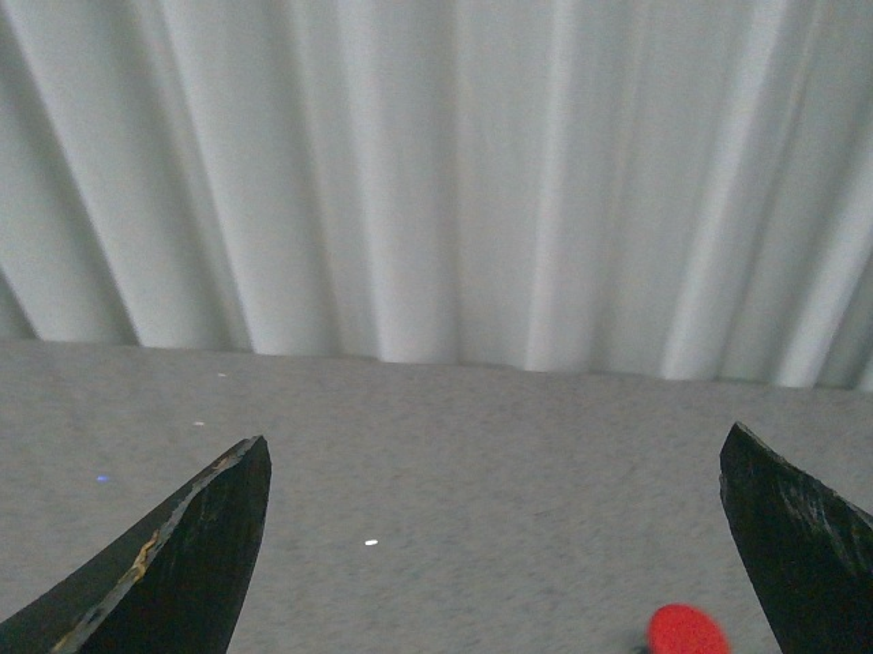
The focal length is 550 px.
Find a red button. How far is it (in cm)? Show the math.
Pixel: (679, 627)
Opposite edges: (648, 628), (719, 628)
Apparent span = 719 − 648 = 71 px
True span ≈ 3.4 cm
Depth = focal length × true span / apparent span = 550 × 3.4 / 71 = 26.3 cm
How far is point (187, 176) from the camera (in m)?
0.563
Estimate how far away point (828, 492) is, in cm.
8.0
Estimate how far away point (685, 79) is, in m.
0.445
